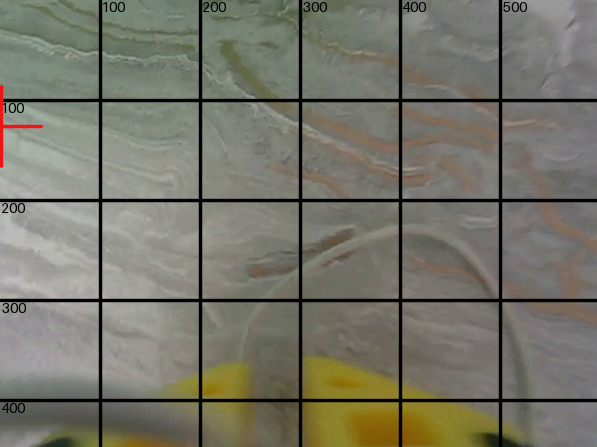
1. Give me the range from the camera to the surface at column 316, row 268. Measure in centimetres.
about 10.4 cm
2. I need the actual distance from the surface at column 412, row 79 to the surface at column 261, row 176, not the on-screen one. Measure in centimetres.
about 3.8 cm
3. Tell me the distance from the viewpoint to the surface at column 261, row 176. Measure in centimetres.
about 10.5 cm
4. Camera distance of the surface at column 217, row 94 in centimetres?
about 10.7 cm
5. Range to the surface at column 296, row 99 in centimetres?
about 10.6 cm
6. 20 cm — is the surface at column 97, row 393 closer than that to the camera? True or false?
true
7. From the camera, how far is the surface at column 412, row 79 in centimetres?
about 10.5 cm
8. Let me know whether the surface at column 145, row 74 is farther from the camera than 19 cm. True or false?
false
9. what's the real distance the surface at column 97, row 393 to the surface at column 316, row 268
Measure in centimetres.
about 5.3 cm
